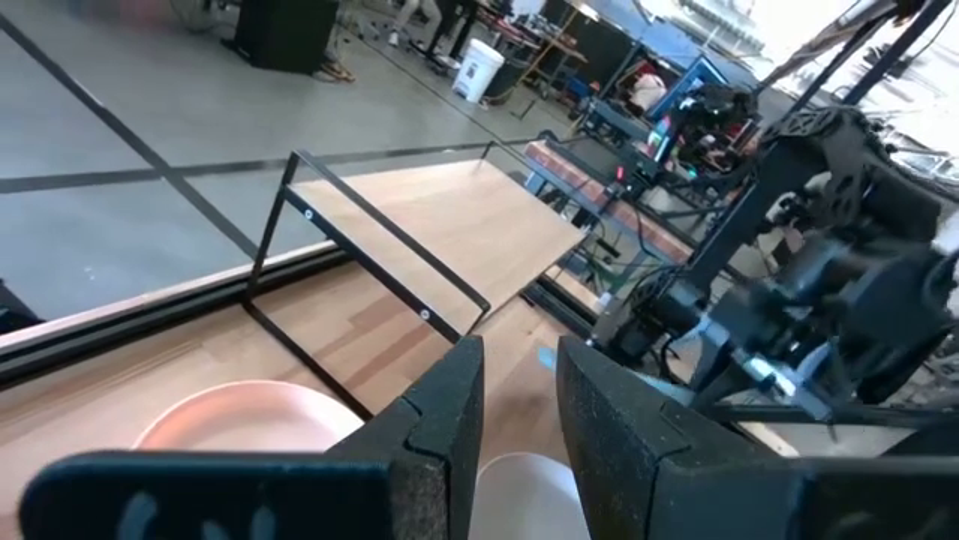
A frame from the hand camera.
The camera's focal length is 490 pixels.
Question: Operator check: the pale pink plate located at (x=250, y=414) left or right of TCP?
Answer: left

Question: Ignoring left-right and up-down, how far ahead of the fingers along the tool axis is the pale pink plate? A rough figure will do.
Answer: 233 mm

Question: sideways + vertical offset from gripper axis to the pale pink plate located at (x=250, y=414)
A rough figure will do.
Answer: left: 200 mm, down: 186 mm

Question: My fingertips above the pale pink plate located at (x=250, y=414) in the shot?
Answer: yes

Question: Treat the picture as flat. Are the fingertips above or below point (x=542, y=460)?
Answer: above

